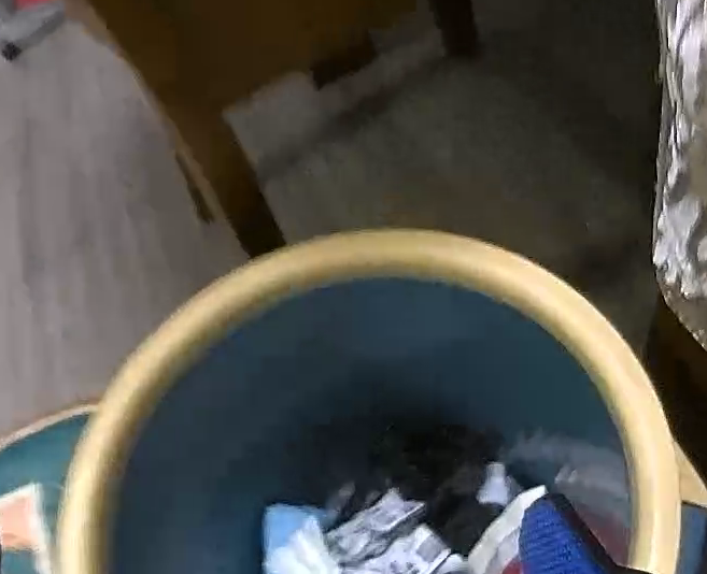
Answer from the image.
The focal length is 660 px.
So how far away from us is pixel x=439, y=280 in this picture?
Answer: approximately 12.1 in
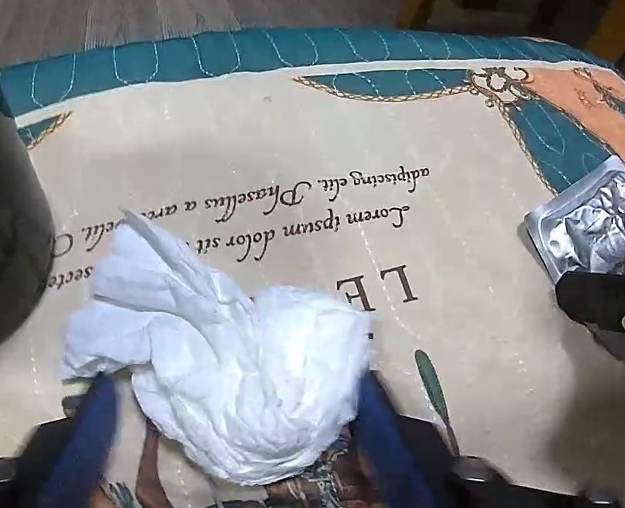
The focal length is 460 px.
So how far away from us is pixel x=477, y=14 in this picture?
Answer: approximately 30.8 in
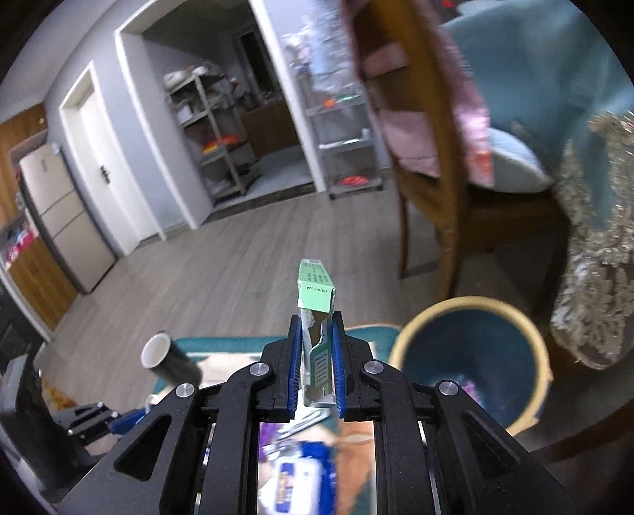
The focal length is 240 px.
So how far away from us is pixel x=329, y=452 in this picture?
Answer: approximately 9.8 in
